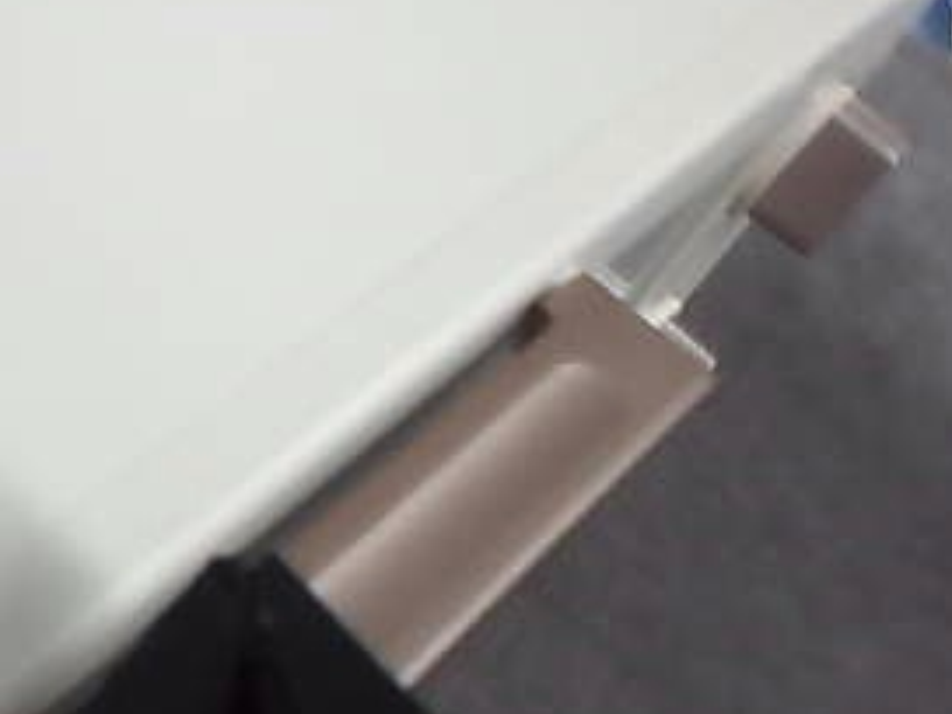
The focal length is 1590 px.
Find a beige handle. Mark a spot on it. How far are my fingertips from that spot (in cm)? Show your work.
Where the fingertips would meet: pixel (255, 671), depth ≈ 12.3 cm
Beige handle: pixel (421, 533), depth ≈ 20.8 cm
Ahead = object depth − fingertip depth = 20.8 − 12.3 = 8.5 cm
Right of the fingertips ≈ 2.2 cm
Down from the fingertips ≈ 0.2 cm
Straight-line distance = √(ahead² + right² + down²) = √(8.5² + 2.2² + 0.2²) = 8.8 cm
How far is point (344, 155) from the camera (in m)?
0.229
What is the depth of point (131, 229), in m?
0.208
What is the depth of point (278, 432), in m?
0.195
